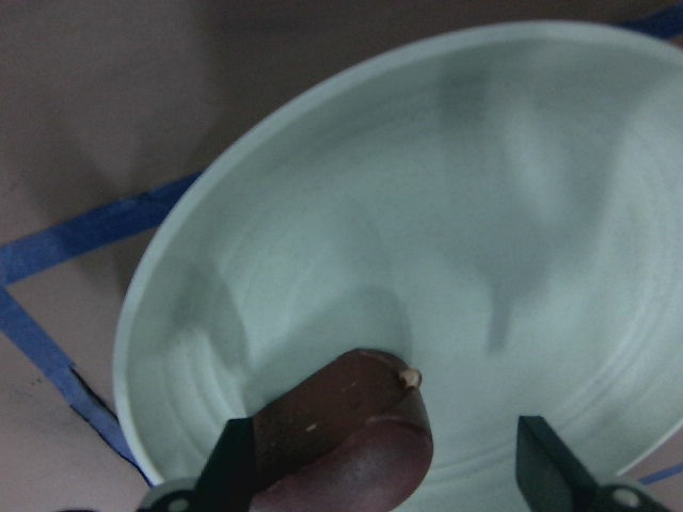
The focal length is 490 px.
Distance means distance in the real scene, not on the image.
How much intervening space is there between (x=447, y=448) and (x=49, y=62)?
0.189 m

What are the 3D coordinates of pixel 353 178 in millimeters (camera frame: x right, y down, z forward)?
(3, -21, 131)

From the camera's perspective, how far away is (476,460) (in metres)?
0.210

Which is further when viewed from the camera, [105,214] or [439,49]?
[105,214]

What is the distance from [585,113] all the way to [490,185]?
29mm

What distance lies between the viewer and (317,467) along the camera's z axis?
13.9 centimetres

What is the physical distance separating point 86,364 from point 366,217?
0.320 feet

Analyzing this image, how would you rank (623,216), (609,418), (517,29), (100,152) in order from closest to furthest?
1. (517,29)
2. (100,152)
3. (623,216)
4. (609,418)

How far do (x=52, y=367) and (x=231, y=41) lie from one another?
0.111 m

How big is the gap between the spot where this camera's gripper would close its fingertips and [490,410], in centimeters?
5.8

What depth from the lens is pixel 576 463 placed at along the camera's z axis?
0.120 m

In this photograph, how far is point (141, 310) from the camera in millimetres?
119

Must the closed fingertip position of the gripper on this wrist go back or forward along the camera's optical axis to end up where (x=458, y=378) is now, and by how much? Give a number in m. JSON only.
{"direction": "forward", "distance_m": 0.023}

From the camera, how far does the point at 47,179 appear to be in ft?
0.395

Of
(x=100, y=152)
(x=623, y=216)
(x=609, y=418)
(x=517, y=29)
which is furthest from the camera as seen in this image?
(x=609, y=418)

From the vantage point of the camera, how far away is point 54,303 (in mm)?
139

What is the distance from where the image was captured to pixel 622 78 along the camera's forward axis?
0.375ft

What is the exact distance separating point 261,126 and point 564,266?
10.9 cm

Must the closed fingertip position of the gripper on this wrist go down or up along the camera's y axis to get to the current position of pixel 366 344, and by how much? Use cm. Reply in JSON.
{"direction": "up", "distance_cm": 2.9}

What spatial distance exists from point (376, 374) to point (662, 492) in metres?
0.230

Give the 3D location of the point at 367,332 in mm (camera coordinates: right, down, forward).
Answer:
(8, 24, 162)

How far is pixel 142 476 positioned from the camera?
185mm

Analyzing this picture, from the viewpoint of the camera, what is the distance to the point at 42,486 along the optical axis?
0.586ft

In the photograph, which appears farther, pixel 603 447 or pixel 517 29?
pixel 603 447

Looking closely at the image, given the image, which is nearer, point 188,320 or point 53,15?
point 53,15

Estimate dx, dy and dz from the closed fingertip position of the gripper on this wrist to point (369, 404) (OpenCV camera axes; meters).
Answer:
(-0.005, -0.015, -0.018)

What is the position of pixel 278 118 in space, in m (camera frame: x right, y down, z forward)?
(-0.013, -0.027, 0.097)
